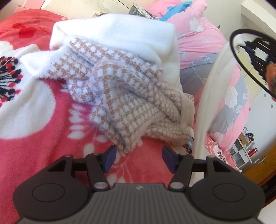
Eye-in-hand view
For the brown-and-white houndstooth knit seen at (121, 96) versus the red floral blanket seen at (52, 141), the deeper object is the brown-and-white houndstooth knit.
The distance between the lens and the spot at pixel (104, 39) is 6.5 inches.
Depth-wise, of the spot at pixel (172, 167) and the spot at pixel (123, 24), the nearer is the spot at pixel (172, 167).
A string stretched from the red floral blanket seen at (52, 141) to the brown-and-white houndstooth knit seen at (121, 96) would measure 3.9 inches.
